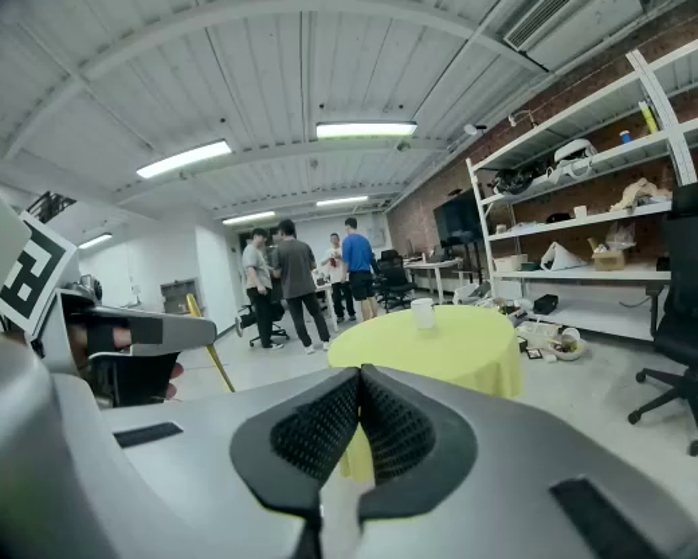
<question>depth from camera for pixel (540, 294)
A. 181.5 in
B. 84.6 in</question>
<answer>B</answer>
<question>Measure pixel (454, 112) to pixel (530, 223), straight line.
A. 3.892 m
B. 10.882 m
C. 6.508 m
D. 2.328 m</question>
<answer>D</answer>
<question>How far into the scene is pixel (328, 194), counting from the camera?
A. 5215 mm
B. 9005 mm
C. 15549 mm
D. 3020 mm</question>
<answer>A</answer>
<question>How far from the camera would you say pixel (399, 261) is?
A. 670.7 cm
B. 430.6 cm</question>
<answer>B</answer>
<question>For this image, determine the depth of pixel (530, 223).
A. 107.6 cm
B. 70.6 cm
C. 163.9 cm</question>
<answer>C</answer>
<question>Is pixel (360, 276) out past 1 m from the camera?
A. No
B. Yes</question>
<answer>B</answer>
